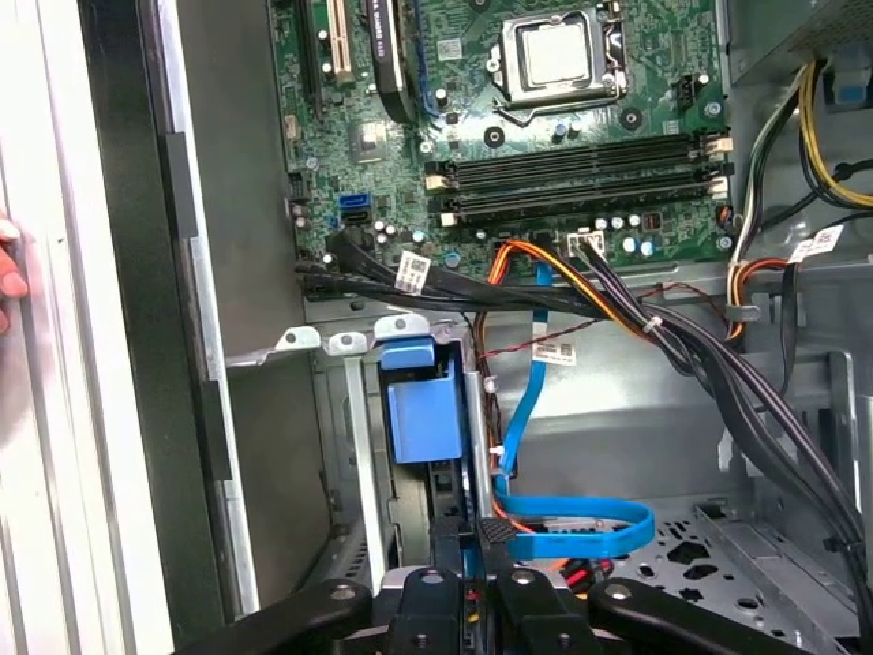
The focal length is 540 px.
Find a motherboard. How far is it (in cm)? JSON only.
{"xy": [456, 128], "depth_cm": 30.4}
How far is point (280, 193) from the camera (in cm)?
29.9
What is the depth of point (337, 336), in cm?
17.4
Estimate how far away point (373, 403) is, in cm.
18.2
